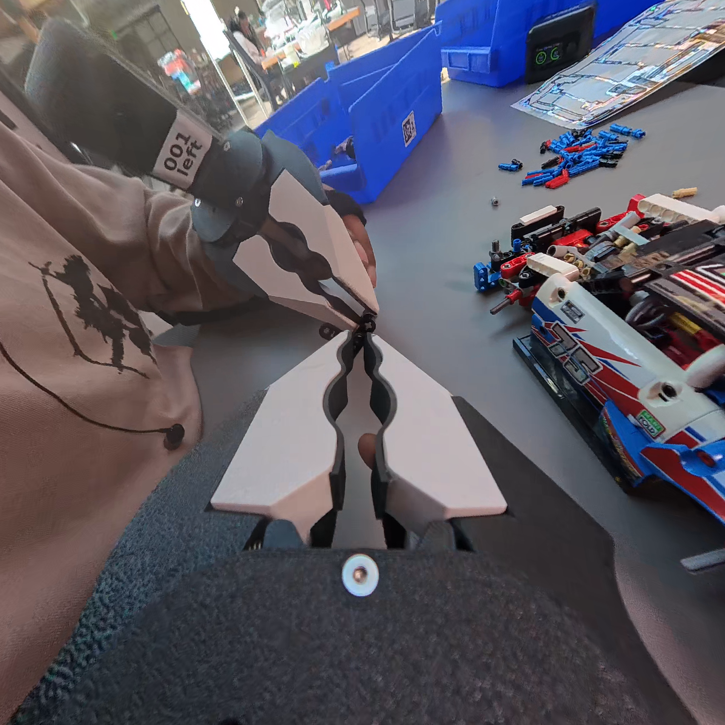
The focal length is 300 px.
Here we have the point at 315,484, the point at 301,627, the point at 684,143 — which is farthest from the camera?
the point at 684,143

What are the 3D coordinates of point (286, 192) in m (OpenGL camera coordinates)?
(-0.044, 0.099, -0.176)

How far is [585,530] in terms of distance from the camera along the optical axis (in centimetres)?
6.0

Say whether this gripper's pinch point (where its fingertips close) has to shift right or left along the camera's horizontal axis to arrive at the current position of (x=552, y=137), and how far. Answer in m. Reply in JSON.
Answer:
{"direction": "right", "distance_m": 0.210}

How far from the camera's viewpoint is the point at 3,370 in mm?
180

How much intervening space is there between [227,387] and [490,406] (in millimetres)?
225

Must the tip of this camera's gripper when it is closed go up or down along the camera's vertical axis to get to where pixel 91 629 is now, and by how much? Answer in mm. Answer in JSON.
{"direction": "down", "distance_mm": 55}

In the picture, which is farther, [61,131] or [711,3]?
[711,3]

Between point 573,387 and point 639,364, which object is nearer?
point 639,364

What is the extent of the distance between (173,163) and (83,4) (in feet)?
23.373

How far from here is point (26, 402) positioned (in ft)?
0.598

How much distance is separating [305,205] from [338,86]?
55.6cm

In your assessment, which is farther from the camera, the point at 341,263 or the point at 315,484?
the point at 341,263

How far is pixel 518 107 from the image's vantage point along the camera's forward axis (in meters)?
0.411

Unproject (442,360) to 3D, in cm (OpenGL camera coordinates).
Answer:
(5.6, 0.1, -21.3)

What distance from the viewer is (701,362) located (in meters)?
0.103

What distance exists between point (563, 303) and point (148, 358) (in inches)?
13.21

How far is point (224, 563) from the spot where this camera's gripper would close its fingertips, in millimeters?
115

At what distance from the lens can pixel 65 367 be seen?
0.210m

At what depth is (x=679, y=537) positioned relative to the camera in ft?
0.396

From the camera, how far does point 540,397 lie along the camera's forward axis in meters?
0.174

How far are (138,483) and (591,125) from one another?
0.523 m

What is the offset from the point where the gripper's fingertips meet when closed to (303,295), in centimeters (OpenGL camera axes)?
(-3.3, 2.3, -1.6)

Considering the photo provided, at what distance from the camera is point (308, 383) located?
9.9 centimetres

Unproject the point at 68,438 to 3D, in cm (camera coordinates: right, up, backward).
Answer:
(-18.7, -4.8, -19.3)

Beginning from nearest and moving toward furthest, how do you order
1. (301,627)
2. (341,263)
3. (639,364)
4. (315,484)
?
(301,627) → (315,484) → (639,364) → (341,263)

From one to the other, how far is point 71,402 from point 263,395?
0.644ft
